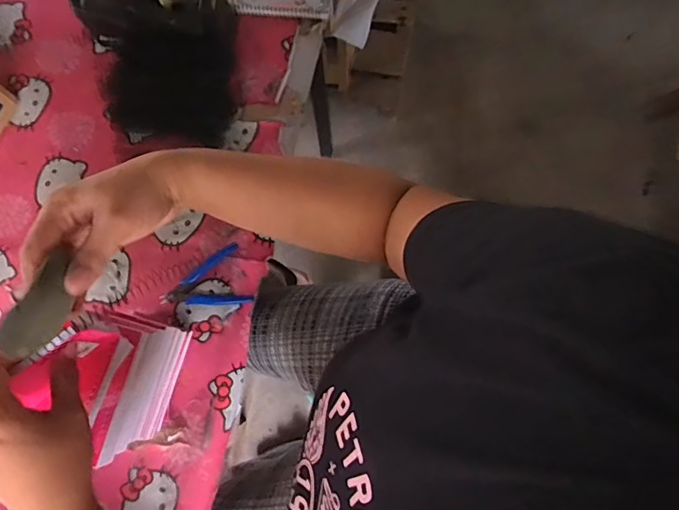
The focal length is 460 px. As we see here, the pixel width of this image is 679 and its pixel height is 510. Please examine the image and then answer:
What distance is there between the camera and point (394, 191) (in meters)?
0.407

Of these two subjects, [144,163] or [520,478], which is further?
[144,163]

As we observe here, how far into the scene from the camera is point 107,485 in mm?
575

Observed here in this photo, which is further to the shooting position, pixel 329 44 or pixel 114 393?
pixel 329 44

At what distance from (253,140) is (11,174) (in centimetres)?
35.4

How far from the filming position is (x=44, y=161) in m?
0.676

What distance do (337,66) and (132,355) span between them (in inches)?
41.09

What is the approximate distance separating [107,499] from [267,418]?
71.9 centimetres

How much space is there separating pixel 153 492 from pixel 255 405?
2.308 feet

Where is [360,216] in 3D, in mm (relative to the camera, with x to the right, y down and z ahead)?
(19, -34, 411)

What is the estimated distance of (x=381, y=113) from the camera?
1426mm

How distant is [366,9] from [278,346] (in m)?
0.838

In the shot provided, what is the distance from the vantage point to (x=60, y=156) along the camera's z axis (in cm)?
67.7

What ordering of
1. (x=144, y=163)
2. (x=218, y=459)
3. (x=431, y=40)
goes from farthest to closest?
1. (x=431, y=40)
2. (x=218, y=459)
3. (x=144, y=163)

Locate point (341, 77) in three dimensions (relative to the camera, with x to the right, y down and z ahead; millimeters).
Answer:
(6, -502, 1306)

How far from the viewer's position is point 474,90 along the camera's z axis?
1.519 meters

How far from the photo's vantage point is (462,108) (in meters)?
1.456

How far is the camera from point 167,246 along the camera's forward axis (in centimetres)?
64.9

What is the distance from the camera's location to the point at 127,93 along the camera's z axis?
0.666 m

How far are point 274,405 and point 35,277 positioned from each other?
1.048 m

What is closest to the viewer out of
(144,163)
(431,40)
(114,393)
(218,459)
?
(144,163)

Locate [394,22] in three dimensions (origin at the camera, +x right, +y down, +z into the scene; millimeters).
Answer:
(171, -720, 1431)
